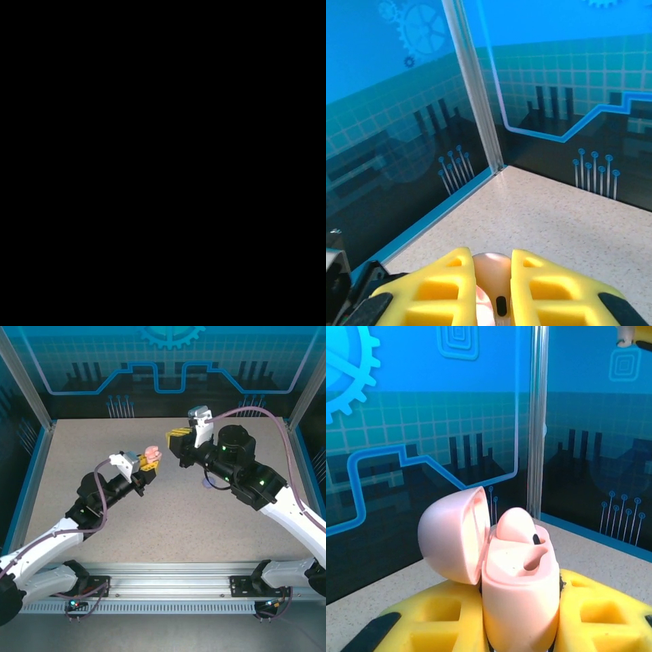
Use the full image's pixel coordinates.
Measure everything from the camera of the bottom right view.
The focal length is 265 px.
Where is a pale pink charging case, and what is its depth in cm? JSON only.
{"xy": [515, 594], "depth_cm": 5.9}
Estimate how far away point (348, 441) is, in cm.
49.3
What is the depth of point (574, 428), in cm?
79.5
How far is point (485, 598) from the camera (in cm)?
6.4
